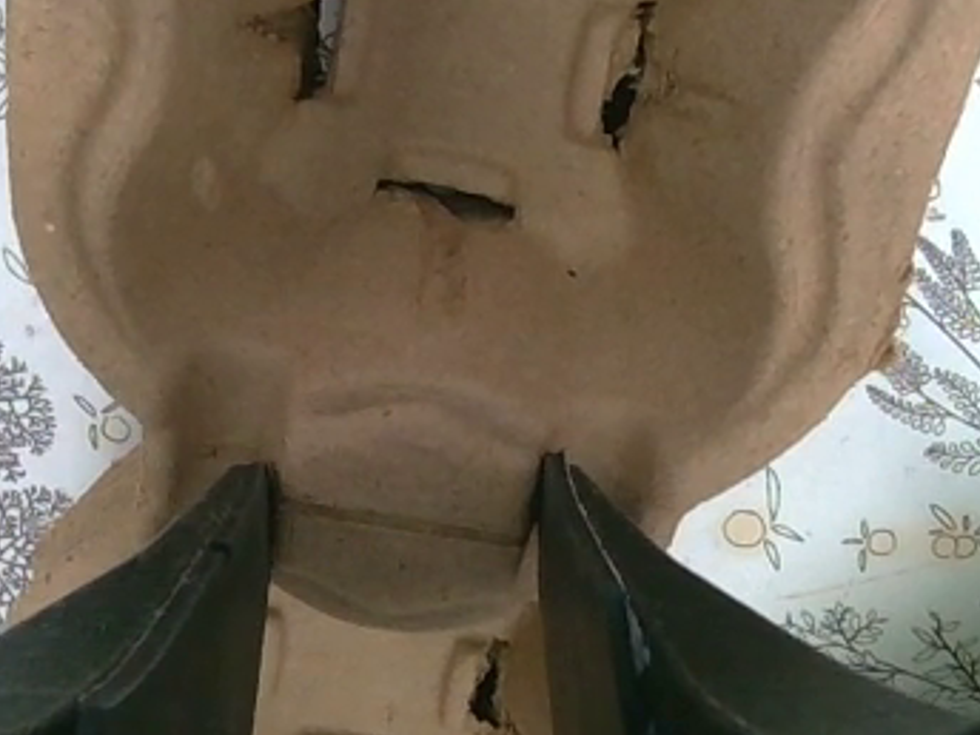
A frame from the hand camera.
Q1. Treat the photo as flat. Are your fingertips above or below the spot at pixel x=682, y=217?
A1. below

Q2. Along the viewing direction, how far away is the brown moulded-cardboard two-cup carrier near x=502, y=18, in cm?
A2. 16.4

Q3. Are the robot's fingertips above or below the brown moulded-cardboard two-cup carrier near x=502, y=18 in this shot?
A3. below

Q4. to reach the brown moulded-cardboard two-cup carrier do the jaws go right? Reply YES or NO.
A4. YES

